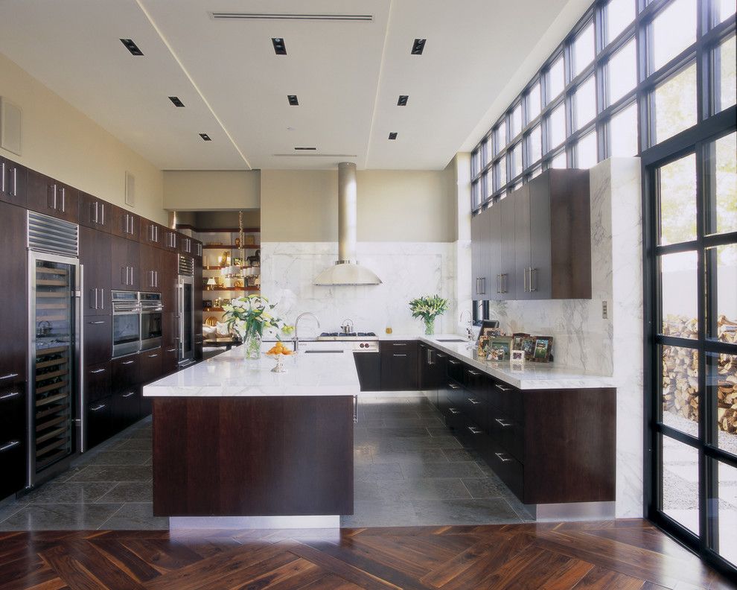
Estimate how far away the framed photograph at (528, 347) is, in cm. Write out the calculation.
Edge pixels: (529, 335), (525, 360)
Real size ≈ 20.4 cm
Size in the image = √((529 - 525)² + (360 - 335)²) = 25 px
Focal length ≈ 480 px
Depth = focal length × real size / size in the image = 480 × 20.4 / 25 = 391.7 cm
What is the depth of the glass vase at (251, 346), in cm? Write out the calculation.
Edge pixels: (252, 335), (252, 359)
Real size ≈ 20.4 cm
Size in the image = 359 - 335 = 24 px
Depth = focal length × real size / size in the image = 480 × 20.4 / 24 = 408.0 cm
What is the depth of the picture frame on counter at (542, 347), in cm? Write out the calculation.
Edge pixels: (542, 336), (542, 362)
Real size ≈ 20.7 cm
Size in the image = 362 - 336 = 26 px
Depth = focal length × real size / size in the image = 480 × 20.7 / 26 = 382.2 cm
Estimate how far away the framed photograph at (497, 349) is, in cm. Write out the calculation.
Edge pixels: (499, 335), (499, 360)
Real size ≈ 20.2 cm
Size in the image = 360 - 335 = 25 px
Depth = focal length × real size / size in the image = 480 × 20.2 / 25 = 387.8 cm
